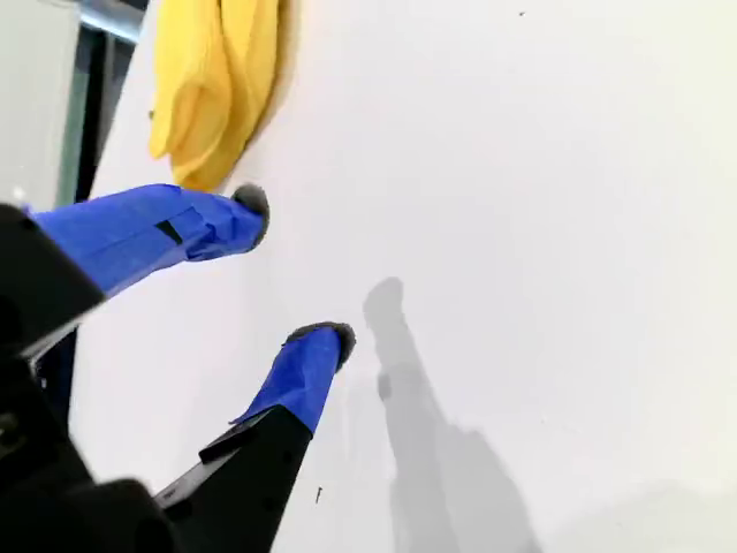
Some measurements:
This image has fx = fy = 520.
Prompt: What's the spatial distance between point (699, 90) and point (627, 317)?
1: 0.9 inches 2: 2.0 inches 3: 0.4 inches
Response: 2

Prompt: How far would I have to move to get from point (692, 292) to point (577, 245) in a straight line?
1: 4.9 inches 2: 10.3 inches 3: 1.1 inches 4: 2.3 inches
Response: 3

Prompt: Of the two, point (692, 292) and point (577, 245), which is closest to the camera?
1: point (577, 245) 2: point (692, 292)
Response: 2

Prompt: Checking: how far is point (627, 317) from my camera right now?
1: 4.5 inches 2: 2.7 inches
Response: 1

